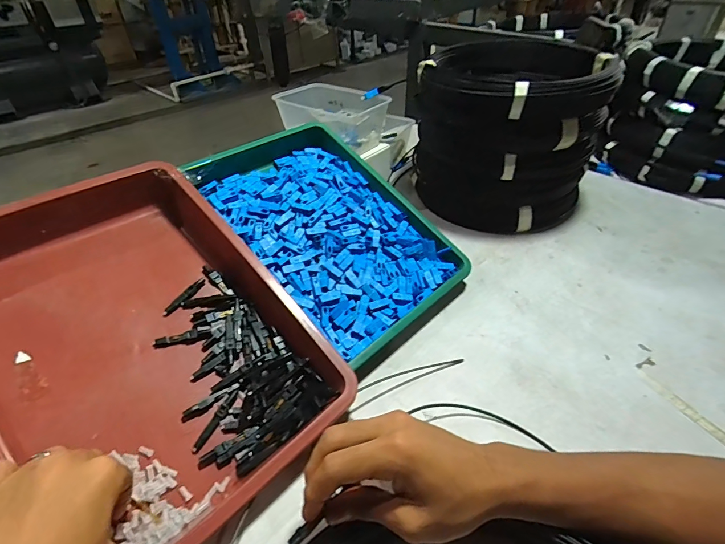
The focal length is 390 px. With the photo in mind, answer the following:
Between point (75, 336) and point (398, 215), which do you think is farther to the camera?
point (398, 215)

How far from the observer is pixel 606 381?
0.388 metres

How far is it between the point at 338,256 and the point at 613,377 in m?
0.321

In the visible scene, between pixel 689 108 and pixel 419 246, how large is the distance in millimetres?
483

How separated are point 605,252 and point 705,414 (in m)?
0.245

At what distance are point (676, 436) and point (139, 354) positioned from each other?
19.42 inches

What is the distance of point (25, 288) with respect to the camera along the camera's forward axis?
1.225 ft

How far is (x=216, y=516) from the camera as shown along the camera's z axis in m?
0.290

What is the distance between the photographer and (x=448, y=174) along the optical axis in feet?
1.858

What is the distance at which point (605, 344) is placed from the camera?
0.424 m

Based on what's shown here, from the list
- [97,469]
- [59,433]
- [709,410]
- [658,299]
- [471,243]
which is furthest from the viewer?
[471,243]

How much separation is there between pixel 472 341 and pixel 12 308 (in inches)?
17.98

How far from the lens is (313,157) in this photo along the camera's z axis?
566 millimetres

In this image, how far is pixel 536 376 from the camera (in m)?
0.398

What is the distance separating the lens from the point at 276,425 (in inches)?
13.60

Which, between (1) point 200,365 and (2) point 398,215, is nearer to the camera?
(1) point 200,365

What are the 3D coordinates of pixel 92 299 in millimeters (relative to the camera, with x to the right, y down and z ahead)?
(-268, 27, 385)

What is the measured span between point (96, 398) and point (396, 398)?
273 millimetres

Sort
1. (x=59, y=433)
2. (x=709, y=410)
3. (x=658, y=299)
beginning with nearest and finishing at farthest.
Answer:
(x=59, y=433)
(x=709, y=410)
(x=658, y=299)

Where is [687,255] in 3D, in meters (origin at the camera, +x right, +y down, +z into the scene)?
(0.446, -0.022, 0.532)

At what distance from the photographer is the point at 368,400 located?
38.7cm

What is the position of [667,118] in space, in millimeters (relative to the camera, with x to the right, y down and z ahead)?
(488, -245, 621)

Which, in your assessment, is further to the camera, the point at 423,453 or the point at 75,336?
the point at 75,336
